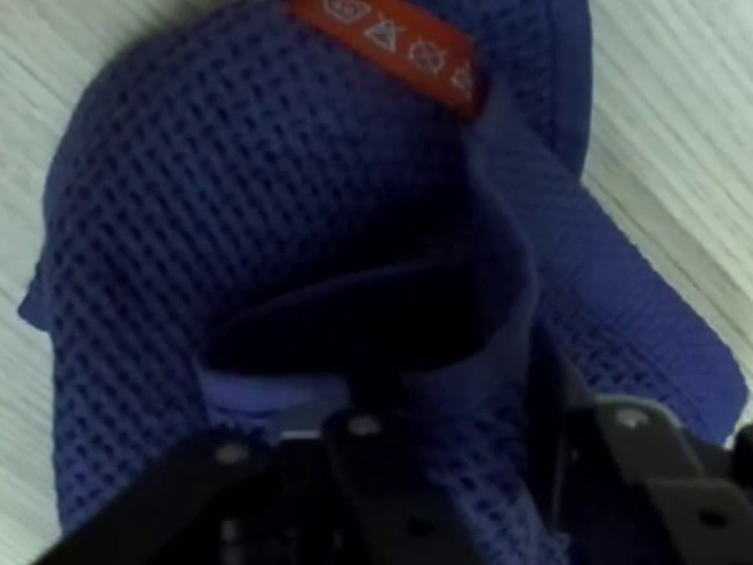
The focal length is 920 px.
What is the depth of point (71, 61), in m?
0.205
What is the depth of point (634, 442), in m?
0.119
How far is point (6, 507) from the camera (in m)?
0.275
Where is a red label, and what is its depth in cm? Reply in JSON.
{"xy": [389, 42], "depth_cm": 16.5}
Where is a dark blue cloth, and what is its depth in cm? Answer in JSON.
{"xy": [222, 218], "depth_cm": 18.1}
